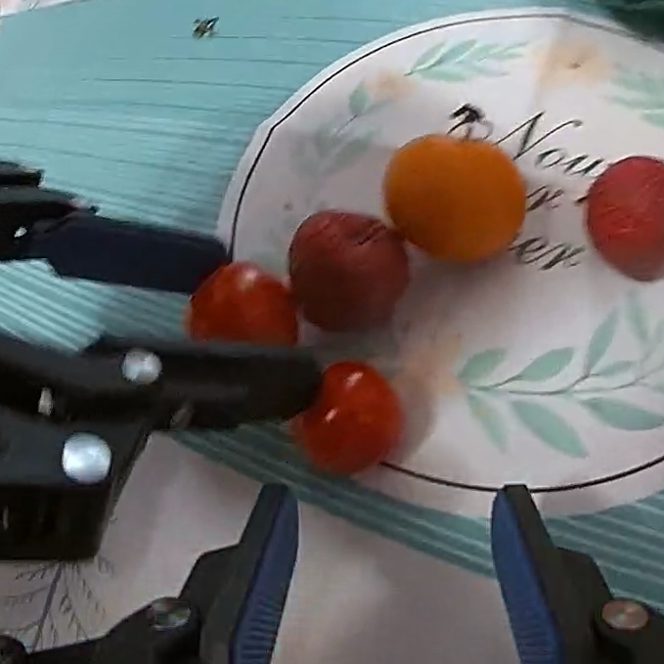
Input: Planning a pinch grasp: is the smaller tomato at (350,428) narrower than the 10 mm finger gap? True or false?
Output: False
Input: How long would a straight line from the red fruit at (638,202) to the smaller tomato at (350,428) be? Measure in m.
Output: About 0.094 m
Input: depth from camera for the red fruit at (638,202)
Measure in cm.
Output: About 14.5 cm
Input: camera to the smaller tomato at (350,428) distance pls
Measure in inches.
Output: About 5.5 in
